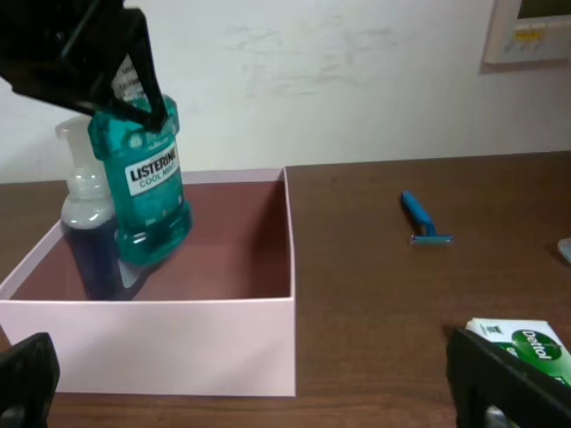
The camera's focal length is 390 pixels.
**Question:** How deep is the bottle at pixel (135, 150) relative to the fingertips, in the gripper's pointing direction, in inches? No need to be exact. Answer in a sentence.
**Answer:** In the pointing direction, the distance still to close between the jaws and the bottle at pixel (135, 150) is 8 in.

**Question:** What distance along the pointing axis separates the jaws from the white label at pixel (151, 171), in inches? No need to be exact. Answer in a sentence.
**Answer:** Along where the gripper points, the separation between its tips and the white label at pixel (151, 171) is 8 in.

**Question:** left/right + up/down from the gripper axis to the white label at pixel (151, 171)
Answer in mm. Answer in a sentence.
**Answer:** To center the white label at pixel (151, 171) on the tool axis, the gripper moves 69 mm to the left and 22 mm down.

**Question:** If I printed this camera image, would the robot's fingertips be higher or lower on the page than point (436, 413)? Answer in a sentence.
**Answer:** The robot's fingertips are higher in the camera image.

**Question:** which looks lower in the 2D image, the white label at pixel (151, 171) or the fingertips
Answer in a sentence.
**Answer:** In the 2D image, the fingertips appear lower than the white label at pixel (151, 171).

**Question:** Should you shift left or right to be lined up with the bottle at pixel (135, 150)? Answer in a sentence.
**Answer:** To bring the tool in line with the bottle at pixel (135, 150), nudge it left.

